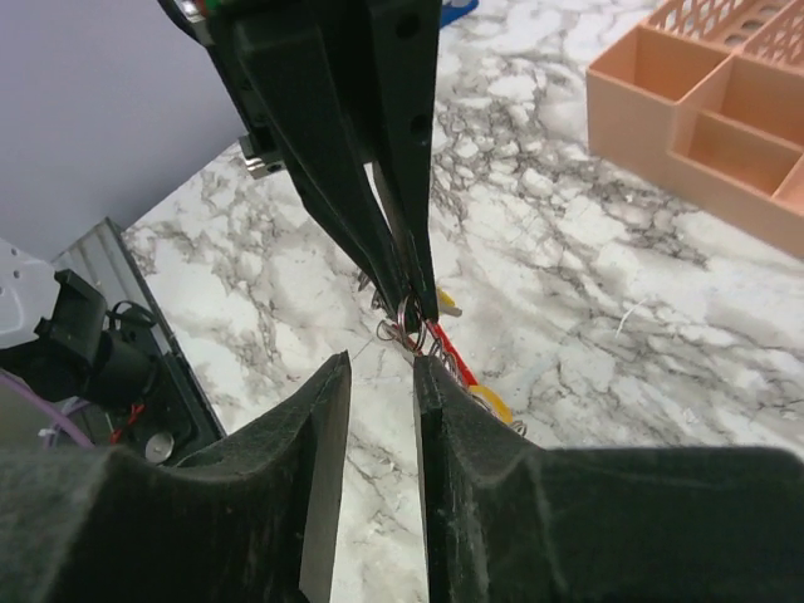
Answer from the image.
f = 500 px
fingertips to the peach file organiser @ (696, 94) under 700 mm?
yes
